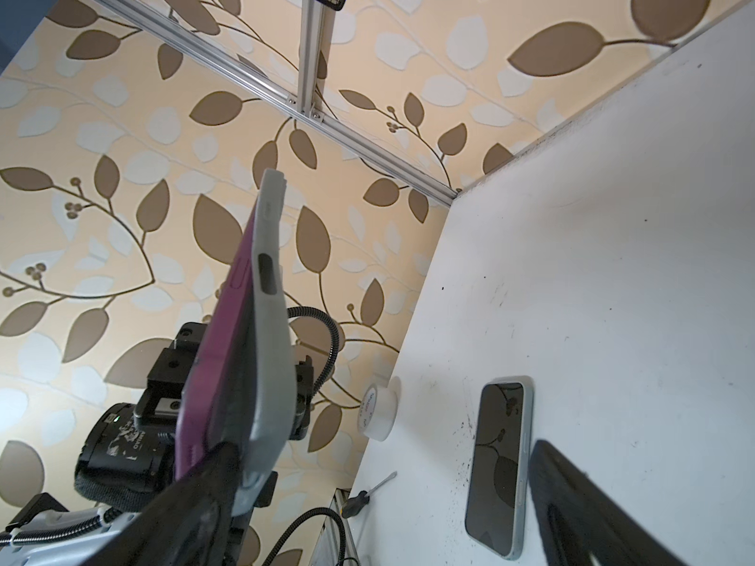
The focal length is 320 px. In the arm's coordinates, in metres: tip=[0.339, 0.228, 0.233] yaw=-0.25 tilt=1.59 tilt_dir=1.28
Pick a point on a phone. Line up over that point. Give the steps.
Phone: pixel (495, 507)
Going straight down, the gripper lands at: (378, 459)
Error right in the image ≈ -0.151 m (measured in the arm's xy plane; from this camera angle, the point appears right of the landing spot)
Error up in the image ≈ 0.133 m (measured in the arm's xy plane; from this camera angle, the point appears below the landing spot)
Image right, in the arm's axes = (cos(yaw), sin(yaw)) = (cos(-0.25), sin(-0.25)) = (0.969, -0.247)
Image up, in the arm's axes = (-sin(yaw), cos(yaw)) = (0.247, 0.969)
Move = error right × image right + error up × image up = -0.151 × (0.969, -0.247) + 0.133 × (0.247, 0.969) = (-0.113, 0.166) m
Goal = tip + move = (0.339, 0.228) + (-0.113, 0.166) = (0.226, 0.394) m
Length of the move = √((-0.113)² + 0.166²) = 0.201 m
Lined up already (within 0.02 m)? 0.201 ≥ 0.02, so no
